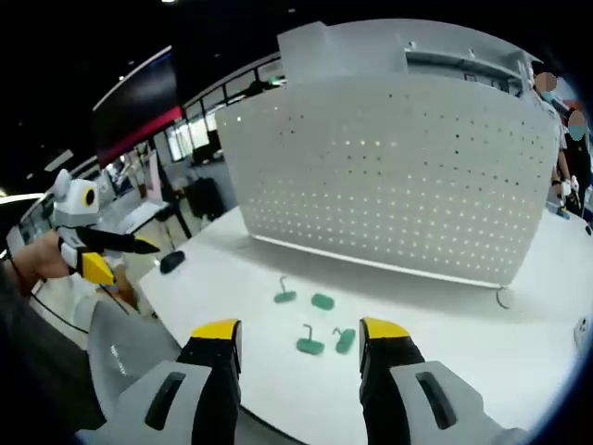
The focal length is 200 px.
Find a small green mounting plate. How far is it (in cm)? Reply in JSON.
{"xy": [320, 300], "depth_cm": 34.7}
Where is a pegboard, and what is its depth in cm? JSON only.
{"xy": [417, 171], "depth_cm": 25.9}
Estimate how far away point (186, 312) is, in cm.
35.9
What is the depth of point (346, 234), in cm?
39.7
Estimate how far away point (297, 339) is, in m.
0.29
